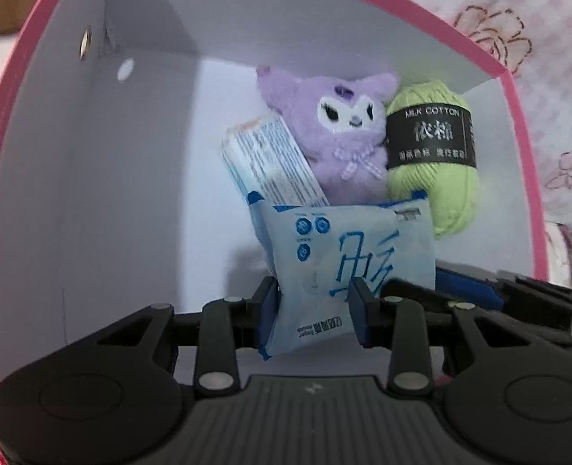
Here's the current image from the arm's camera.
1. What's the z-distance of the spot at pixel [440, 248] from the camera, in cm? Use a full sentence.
The spot at pixel [440, 248] is at a depth of 26.1 cm.
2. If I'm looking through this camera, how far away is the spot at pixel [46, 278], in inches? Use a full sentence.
The z-distance from the camera to the spot at pixel [46, 278] is 4.9 in.
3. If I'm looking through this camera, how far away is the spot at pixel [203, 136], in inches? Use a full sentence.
The distance from the camera to the spot at pixel [203, 136] is 7.8 in.
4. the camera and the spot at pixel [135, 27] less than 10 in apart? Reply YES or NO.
YES.
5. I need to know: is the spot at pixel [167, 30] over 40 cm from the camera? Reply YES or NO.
NO.
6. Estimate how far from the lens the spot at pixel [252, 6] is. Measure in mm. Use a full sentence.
The camera is separated from the spot at pixel [252, 6] by 153 mm.
